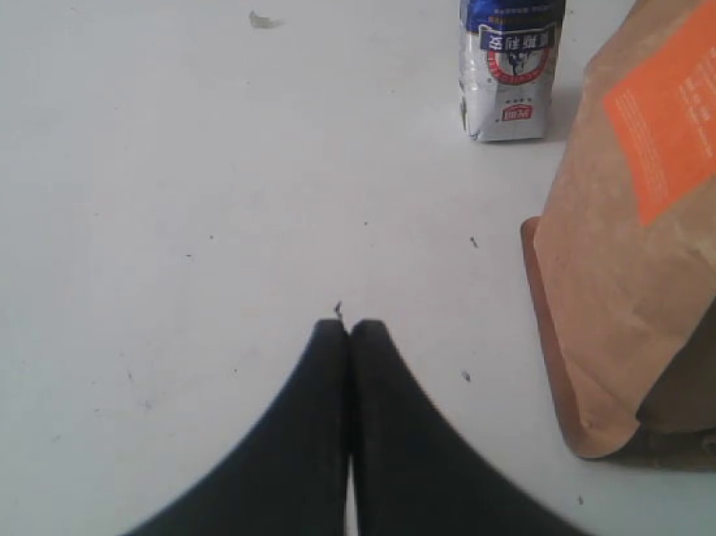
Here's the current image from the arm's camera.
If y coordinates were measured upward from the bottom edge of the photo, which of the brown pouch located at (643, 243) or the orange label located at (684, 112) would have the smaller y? the brown pouch
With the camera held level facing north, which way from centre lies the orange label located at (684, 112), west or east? east
